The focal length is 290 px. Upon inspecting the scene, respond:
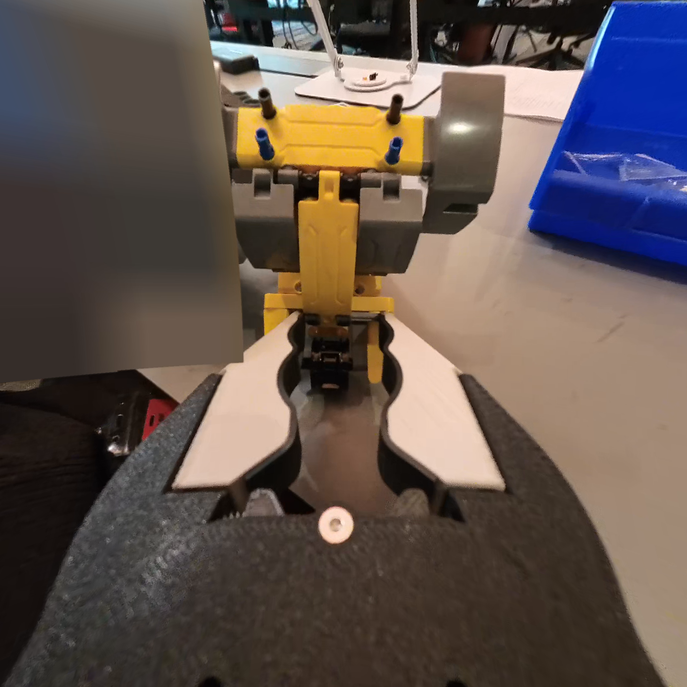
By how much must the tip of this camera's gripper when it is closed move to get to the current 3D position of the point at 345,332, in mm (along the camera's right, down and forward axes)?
(1, 9, -8)

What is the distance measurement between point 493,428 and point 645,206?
0.224 metres

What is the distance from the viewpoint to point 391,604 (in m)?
0.043

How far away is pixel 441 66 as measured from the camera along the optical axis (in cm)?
55.3

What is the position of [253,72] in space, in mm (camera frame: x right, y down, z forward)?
(-186, -564, 599)

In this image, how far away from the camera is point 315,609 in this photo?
4.3 centimetres

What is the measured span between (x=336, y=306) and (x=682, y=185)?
0.342m

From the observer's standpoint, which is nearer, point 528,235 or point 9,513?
point 9,513

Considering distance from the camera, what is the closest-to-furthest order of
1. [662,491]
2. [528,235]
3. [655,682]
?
[655,682] < [662,491] < [528,235]

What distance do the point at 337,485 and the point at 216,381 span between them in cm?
8.7

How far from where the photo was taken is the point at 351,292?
12.6 centimetres

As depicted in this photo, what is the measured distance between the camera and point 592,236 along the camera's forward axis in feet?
0.744

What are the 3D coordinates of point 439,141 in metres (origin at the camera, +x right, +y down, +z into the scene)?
(0.036, -0.075, 0.108)

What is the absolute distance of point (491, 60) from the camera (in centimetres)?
309.8

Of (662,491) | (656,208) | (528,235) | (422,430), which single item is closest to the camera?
(422,430)

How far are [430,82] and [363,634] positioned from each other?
26.47 inches

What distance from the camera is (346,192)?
115 millimetres

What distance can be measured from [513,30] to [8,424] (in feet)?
15.051

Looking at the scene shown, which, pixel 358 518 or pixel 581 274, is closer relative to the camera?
pixel 358 518

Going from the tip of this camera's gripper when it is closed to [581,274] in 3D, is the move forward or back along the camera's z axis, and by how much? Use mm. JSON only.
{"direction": "forward", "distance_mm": 65}

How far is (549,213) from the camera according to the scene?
220mm

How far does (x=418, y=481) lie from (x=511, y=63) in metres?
4.535

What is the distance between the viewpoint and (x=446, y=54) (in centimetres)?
308.6

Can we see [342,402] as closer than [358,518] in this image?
No

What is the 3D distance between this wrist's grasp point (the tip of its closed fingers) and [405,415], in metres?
0.083

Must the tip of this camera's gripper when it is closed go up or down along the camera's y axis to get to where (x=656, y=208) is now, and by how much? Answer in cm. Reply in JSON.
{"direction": "up", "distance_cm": 7.4}

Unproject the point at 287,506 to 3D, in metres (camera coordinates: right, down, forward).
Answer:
(-0.029, 0.084, 0.149)
